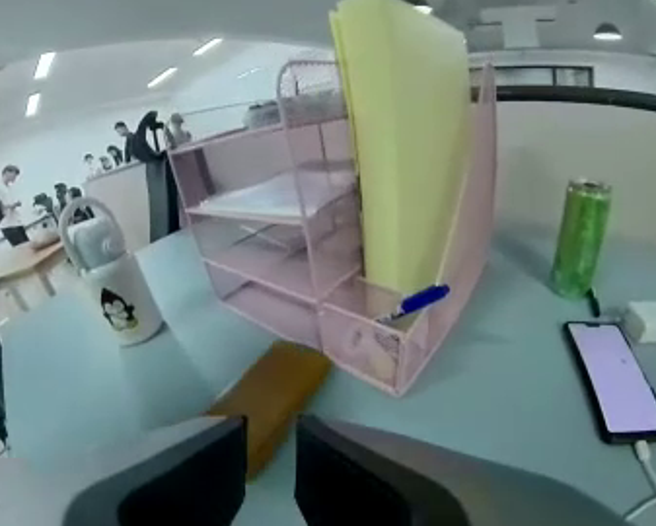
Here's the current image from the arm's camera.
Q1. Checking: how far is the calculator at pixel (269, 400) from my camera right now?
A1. 24.9 cm.

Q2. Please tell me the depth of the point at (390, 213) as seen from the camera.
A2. 26.8 cm.

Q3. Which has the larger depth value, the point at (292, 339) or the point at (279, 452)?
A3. The point at (292, 339).

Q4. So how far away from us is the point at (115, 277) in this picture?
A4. 32.3 cm.

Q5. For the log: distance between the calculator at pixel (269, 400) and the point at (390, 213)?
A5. 20.4 cm.

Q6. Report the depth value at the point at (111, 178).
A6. 146.9 cm.

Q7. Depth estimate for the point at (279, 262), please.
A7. 37.7 cm.

